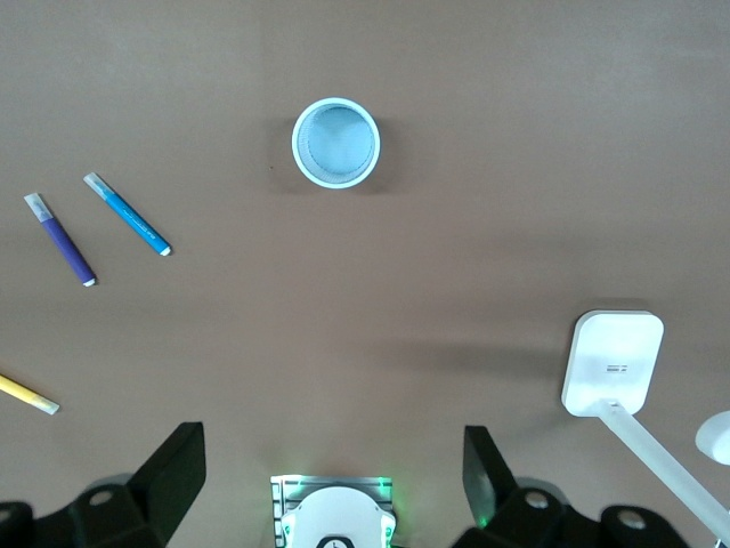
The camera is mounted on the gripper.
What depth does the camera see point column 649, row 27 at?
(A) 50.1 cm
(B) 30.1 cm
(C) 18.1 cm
A
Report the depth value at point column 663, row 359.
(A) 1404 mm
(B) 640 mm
B
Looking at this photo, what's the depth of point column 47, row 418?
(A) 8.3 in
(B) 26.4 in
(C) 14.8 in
B
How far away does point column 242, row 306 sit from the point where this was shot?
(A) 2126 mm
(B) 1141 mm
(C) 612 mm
C
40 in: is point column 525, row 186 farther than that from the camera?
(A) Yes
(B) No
B
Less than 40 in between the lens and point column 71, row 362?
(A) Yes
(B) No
A
